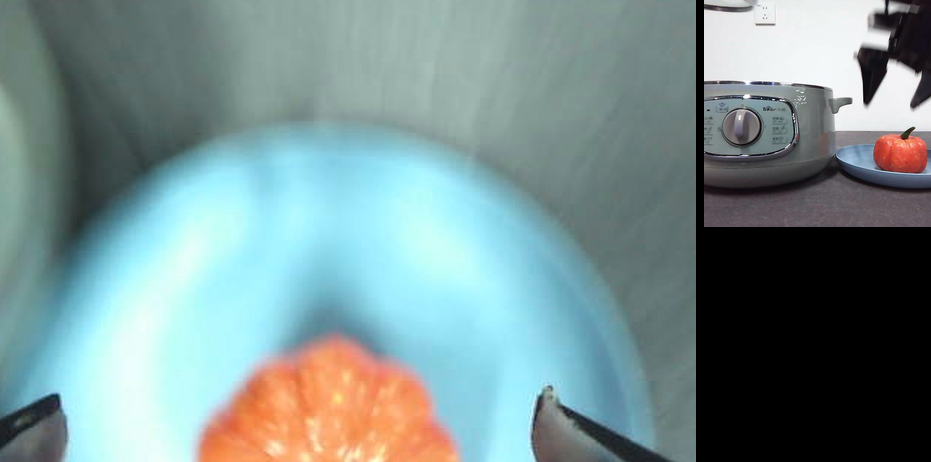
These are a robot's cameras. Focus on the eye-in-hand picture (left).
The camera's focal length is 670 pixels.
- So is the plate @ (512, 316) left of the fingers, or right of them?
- Looks like right.
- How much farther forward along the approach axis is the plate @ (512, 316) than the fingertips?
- The plate @ (512, 316): 9.4 cm.
